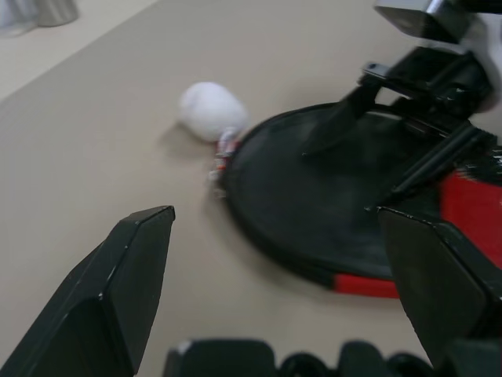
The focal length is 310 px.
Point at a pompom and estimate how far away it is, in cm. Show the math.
Pixel: (212, 111)
Edges: (188, 89), (232, 133)
Size in pixels = sqrt((232 - 188)^2 + (133 - 89)^2) = 62 px
True size ≈ 5.3 cm
Depth = focal length * true size / size in pixels = 310 * 5.3 / 62 = 26.5 cm
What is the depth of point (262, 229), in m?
0.190
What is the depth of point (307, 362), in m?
0.061
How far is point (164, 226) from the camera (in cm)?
9.3
